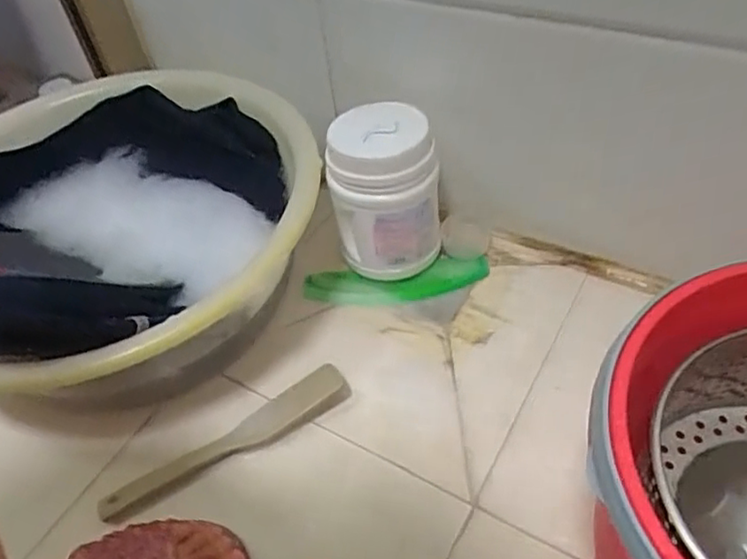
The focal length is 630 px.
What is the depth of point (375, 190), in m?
0.60
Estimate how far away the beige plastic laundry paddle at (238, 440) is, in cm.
55.6
